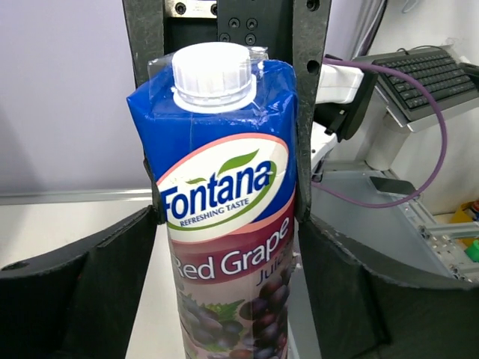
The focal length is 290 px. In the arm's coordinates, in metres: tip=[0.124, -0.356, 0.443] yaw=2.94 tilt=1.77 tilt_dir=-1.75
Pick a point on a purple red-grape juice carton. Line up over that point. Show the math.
Purple red-grape juice carton: pixel (215, 115)
Spot straight below the gripper: (226, 216)
Error right in the picture ≈ -0.007 m
Error up in the picture ≈ -0.011 m (measured parallel to the ground, though from here the point appears above the landing spot)
Picture right, in the arm's axes = (cos(yaw), sin(yaw)) = (cos(2.94), sin(2.94)) = (-0.980, 0.200)
Picture up, in the arm's axes = (-sin(yaw), cos(yaw)) = (-0.200, -0.980)
Move = error right × picture right + error up × picture up = -0.007 × (-0.980, 0.200) + (-0.011) × (-0.200, -0.980) = (0.009, 0.009) m
Target = tip + move = (0.124, -0.356) + (0.009, 0.009) = (0.133, -0.347) m
Distance to move = √(0.009² + 0.009²) = 0.013 m
Lined up before moving (within 0.02 m)? 0.013 < 0.02, so yes
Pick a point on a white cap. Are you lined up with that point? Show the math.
White cap: pixel (215, 81)
Spot straight below the gripper: (226, 216)
Error right in the picture ≈ -0.008 m
Error up in the picture ≈ -0.006 m (measured parallel to the ground, though from here the point appears above the landing spot)
Picture right, in the arm's axes = (cos(yaw), sin(yaw)) = (cos(2.94), sin(2.94)) = (-0.980, 0.200)
Picture up, in the arm's axes = (-sin(yaw), cos(yaw)) = (-0.200, -0.980)
Move = error right × picture right + error up × picture up = -0.008 × (-0.980, 0.200) + (-0.006) × (-0.200, -0.980) = (0.009, 0.004) m
Target = tip + move = (0.124, -0.356) + (0.009, 0.004) = (0.133, -0.352) m
Distance to move = √(0.009² + 0.004²) = 0.010 m
Lined up (within 0.02 m)? 0.010 < 0.02, so yes
